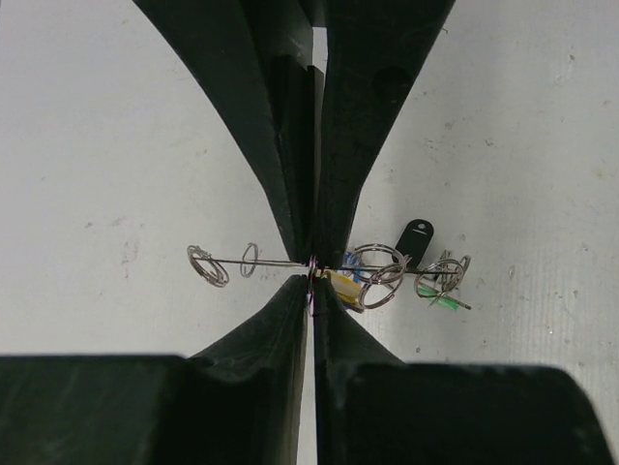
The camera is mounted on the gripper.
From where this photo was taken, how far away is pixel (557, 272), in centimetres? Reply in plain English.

The distance from the camera to pixel (557, 272) is 30.1 centimetres.

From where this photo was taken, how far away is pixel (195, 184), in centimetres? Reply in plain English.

The distance from the camera to pixel (195, 184) is 39.1 centimetres.

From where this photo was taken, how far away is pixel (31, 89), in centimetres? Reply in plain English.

The distance from the camera to pixel (31, 89) is 45.8 centimetres.

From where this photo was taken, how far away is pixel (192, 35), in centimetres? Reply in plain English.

The distance from the camera to pixel (192, 35) is 7.7 centimetres.

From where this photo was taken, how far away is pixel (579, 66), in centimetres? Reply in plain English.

The distance from the camera to pixel (579, 66) is 31.2 centimetres.

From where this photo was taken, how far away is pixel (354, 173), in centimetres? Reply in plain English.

The distance from the camera to pixel (354, 173) is 10.7 centimetres.

